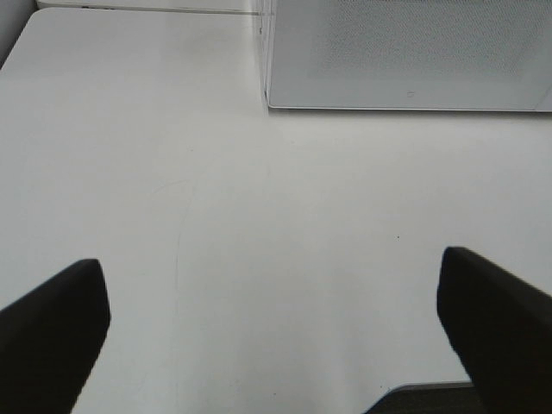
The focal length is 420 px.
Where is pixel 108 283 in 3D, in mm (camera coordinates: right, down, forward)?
(-148, 84, 380)

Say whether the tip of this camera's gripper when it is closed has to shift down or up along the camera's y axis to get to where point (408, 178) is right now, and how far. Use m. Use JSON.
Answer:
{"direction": "up", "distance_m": 0.042}

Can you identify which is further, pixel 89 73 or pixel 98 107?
pixel 89 73

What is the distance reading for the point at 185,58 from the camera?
615mm

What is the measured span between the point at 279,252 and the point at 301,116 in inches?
8.16

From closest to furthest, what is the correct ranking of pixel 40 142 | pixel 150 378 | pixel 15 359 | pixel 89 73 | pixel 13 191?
pixel 15 359 < pixel 150 378 < pixel 13 191 < pixel 40 142 < pixel 89 73

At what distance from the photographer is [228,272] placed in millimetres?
395

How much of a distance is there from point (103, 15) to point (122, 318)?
51.3 cm

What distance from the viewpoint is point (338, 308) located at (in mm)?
379

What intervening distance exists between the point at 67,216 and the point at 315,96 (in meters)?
0.308

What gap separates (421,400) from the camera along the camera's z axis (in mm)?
335

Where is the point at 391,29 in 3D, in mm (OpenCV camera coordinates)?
(126, -171, 463)

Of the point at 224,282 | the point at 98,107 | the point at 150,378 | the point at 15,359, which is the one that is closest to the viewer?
the point at 15,359

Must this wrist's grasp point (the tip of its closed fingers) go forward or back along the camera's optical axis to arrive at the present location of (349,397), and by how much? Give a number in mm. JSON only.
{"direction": "forward", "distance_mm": 211}

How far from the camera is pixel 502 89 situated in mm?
533

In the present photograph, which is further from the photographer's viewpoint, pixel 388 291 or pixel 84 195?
pixel 84 195

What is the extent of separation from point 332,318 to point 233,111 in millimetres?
292

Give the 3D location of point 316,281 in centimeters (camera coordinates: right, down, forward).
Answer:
(3.9, 8.7, 39.5)

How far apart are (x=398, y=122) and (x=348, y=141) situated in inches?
3.10

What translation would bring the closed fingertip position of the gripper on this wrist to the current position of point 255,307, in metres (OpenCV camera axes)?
(-0.017, 0.073, 0.254)

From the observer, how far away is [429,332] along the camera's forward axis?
37.0 cm

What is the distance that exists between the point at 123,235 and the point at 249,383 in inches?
7.21

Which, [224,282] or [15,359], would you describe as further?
[224,282]

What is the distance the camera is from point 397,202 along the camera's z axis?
0.462 metres

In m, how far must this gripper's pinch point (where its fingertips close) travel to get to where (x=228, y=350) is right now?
0.252

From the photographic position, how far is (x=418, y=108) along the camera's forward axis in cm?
54.8

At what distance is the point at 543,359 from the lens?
0.080 meters
